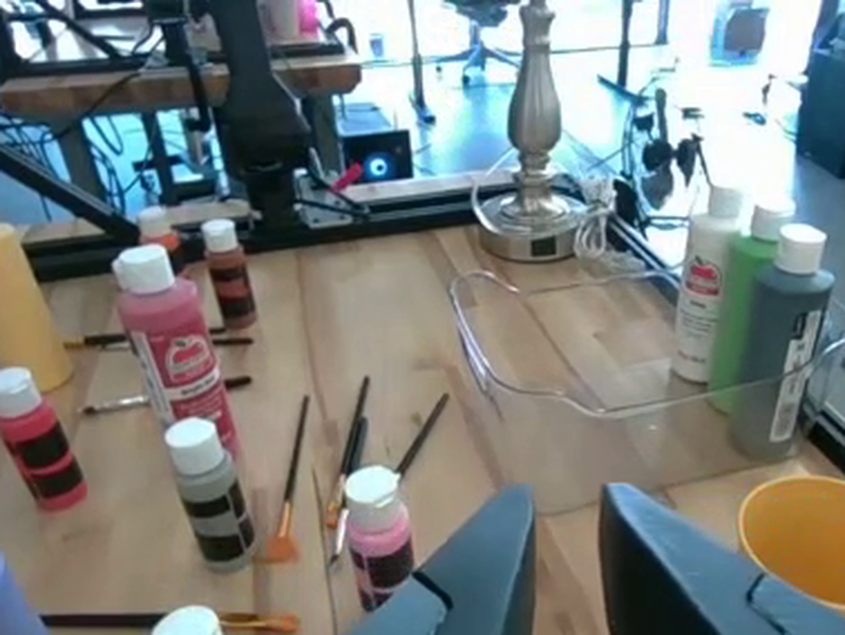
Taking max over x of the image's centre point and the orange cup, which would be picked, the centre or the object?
the object
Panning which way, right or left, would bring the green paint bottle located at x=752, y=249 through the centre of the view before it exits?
right
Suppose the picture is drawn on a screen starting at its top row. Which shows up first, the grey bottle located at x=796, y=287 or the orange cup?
the grey bottle
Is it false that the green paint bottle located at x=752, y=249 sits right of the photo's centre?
no
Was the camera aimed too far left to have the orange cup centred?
yes
